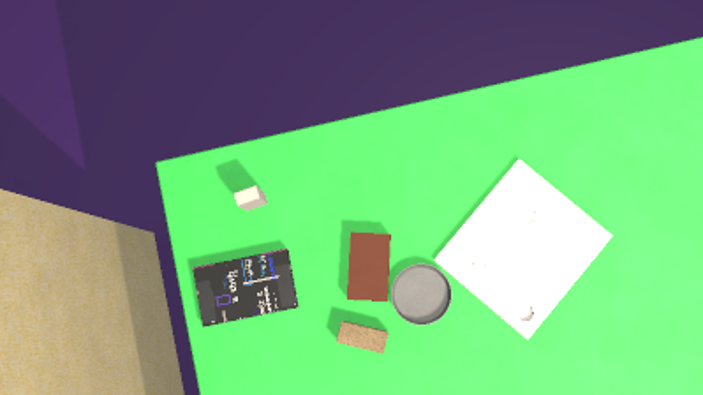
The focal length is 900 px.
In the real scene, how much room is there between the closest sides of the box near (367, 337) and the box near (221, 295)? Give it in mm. 59 mm
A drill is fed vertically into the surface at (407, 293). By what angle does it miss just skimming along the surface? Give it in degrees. 90°
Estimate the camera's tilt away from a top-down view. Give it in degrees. 8°
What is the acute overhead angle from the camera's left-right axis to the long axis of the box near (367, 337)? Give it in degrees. 14°
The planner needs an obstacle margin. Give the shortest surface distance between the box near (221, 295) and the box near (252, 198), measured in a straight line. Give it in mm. 60 mm
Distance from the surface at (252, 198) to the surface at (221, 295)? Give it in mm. 135 mm
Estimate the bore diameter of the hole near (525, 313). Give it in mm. 21 mm
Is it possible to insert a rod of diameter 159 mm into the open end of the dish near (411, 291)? nope
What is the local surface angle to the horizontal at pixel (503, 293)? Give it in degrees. 0°
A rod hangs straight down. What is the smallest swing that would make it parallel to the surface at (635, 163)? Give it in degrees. 90°
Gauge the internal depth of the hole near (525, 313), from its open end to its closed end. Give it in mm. 10 mm
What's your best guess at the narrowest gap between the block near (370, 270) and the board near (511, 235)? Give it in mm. 57 mm
